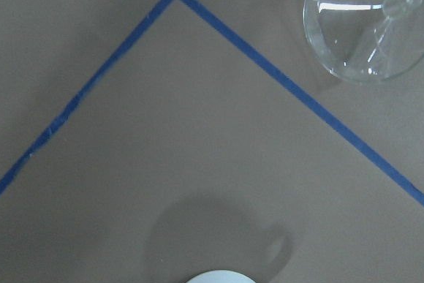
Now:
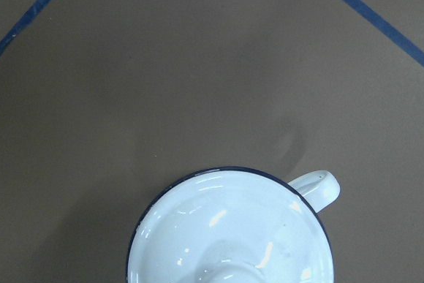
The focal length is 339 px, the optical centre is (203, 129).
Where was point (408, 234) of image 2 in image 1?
out of view
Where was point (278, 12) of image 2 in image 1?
[269, 134]
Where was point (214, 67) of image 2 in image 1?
[213, 182]
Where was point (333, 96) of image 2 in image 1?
[316, 207]
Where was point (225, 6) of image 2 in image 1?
[222, 128]
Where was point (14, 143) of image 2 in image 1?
[36, 252]
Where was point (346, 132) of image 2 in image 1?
[326, 238]
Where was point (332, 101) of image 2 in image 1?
[315, 211]
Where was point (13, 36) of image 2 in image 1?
[30, 155]
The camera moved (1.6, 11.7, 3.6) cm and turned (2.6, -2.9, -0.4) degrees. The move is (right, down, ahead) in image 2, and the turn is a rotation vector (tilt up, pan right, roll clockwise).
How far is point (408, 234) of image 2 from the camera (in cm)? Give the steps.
In image 1: out of view, so can't triangulate
Estimated depth: about 27.4 cm
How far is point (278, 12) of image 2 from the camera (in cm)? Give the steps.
In image 1: (269, 134)
Lens distortion: small
Without the rotation = (269, 134) rotated by (-2.6, 2.9, 0.4) degrees = (287, 150)
Disparity in y = 150 - 12 = 138 px
Pixels from centre = 150 - 129 = 21 px
Depth = (focal length * move down - pixels from centre * move ahead) / disparity = (339 * 11.7 - 21 * 3.6) / 138 = (3966.3 - 75.6) / 138 = 3890.7 / 138 = 28.2 cm
